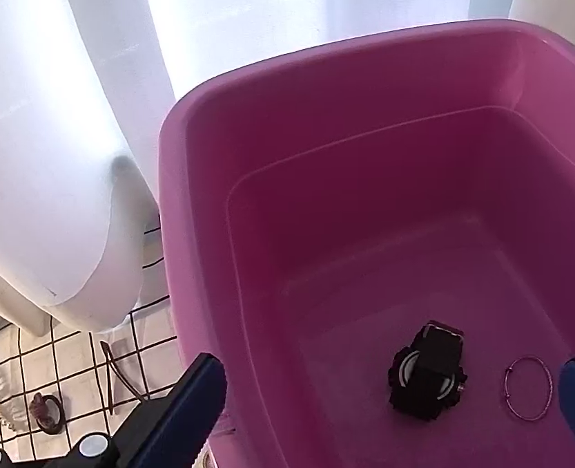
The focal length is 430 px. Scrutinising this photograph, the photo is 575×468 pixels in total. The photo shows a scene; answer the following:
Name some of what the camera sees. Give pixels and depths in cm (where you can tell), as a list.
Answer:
- pink plastic tub [200,220]: 17.9 cm
- thin ring bracelet [528,388]
- black wristwatch [429,374]: 24.3 cm
- white grid-patterned cloth [48,386]: 33.5 cm

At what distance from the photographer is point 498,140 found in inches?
11.31

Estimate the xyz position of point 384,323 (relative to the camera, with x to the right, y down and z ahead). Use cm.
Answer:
(7.5, 7.0, 32.2)

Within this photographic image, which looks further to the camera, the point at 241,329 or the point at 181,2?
the point at 181,2

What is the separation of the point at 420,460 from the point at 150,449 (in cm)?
24.7

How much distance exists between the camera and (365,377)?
0.984ft

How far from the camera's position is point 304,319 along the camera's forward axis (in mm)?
333

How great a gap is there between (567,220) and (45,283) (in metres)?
0.382

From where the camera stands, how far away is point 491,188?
32.3 centimetres

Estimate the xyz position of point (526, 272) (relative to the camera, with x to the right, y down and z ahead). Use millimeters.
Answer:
(199, 32, 315)

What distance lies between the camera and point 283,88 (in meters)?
0.225

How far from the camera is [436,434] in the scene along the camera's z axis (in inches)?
10.54

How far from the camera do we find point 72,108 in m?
0.282

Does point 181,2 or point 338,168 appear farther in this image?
point 338,168

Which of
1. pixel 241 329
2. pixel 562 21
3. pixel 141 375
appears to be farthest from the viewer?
pixel 141 375

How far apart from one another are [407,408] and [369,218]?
14.9 cm

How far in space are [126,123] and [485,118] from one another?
24.7cm

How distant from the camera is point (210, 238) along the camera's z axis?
18.9cm
